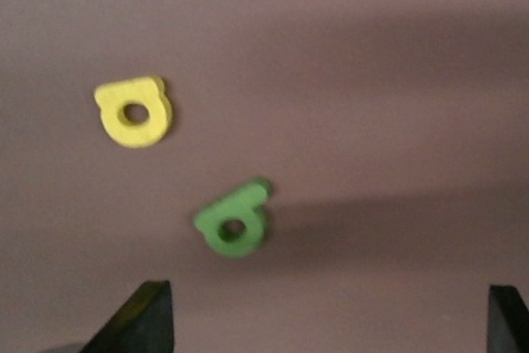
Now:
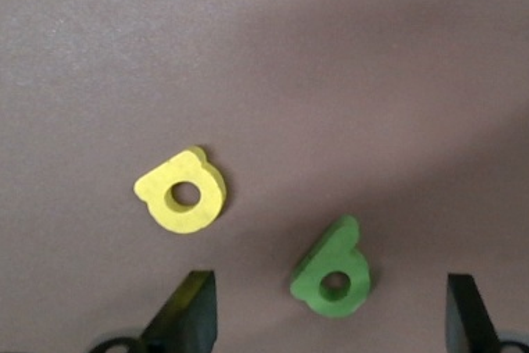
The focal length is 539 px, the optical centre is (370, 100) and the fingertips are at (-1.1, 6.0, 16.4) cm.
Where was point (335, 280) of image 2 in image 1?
[233, 225]
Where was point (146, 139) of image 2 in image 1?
[119, 56]
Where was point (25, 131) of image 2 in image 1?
[17, 10]
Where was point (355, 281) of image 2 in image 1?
[249, 232]
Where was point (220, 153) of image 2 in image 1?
[177, 90]
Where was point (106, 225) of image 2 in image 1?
[59, 115]
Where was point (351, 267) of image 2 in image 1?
[251, 220]
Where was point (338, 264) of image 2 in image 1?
[240, 214]
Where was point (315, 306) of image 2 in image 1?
[210, 240]
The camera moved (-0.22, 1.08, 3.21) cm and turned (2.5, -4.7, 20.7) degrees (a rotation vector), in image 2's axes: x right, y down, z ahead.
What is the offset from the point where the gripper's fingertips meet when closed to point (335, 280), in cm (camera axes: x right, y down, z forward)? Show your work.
Same point in image 1: (233, 225)
Lens distortion: small
Without the rotation = (233, 225) rotated by (-2.5, 4.7, -20.7) degrees = (334, 280)
Shift in x = 334 - 335 = -1 px, too small to triangulate
Depth by eye ≈ 19.0 cm
Right of the camera = (x - centre x) · depth / focal length = (335 - 370) · 19.0 / 539 = -1.2 cm
Down from the camera = (y - centre y) · depth / focal length = (280 - 100) · 19.0 / 539 = 6.3 cm
From the fingertips = (right, down, depth) - fingertips = (-1.2, 6.3, 19.0) - (-1.1, 6.0, 16.4) = (-0.1, 0.3, 2.6) cm
Is that point where the fingertips would close? no
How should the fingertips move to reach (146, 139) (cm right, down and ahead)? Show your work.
Same point in image 1: (119, 56)
Lens distortion: small
Without the rotation = (119, 56) rotated by (-2.5, 4.7, -20.7) degrees = (175, 161)
Shift in x = 175 - 146 = 29 px
Pixels from centre = 175 - 370 = -195 px
Depth = (focal length · move right - pixels from centre · move ahead) / shift = (539 · (-0.22) - (-195) · 3.21) / 29 = (-118.58 - (-625.95)) / 29 = 507.37 / 29 = 17.5 cm
Right of the camera = (x - centre x) · depth / focal length = (146 - 370) · 17.5 / 539 = -7.3 cm
Down from the camera = (y - centre y) · depth / focal length = (139 - 100) · 17.5 / 539 = 1.3 cm
From the fingertips = (right, down, depth) - fingertips = (-7.3, 1.3, 17.5) - (-1.1, 6.0, 16.4) = (-6.2, -4.7, 1.1) cm
Is that point where the fingertips would close? no
